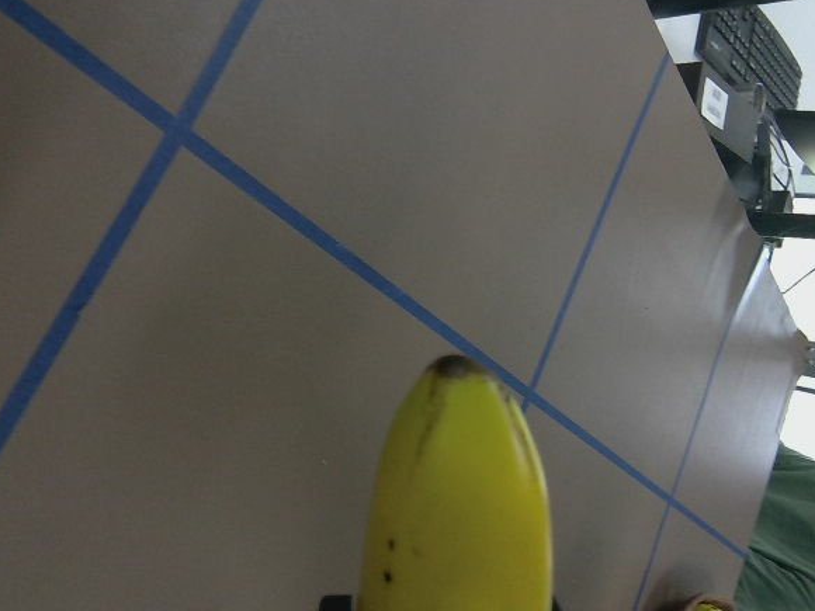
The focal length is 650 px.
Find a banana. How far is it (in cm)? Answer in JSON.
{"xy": [458, 527], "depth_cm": 11.1}
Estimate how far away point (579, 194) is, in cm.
61.2
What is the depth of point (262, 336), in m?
0.394
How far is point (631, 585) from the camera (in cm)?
81.5
